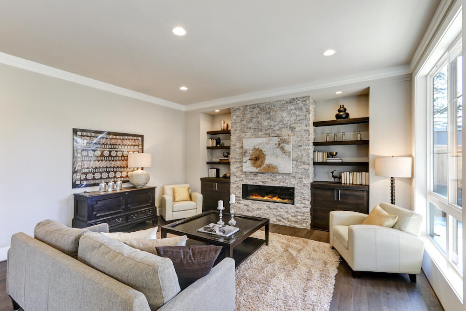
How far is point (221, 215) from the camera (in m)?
3.240
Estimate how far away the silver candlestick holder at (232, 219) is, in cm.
322.7
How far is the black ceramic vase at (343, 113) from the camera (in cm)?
443.8
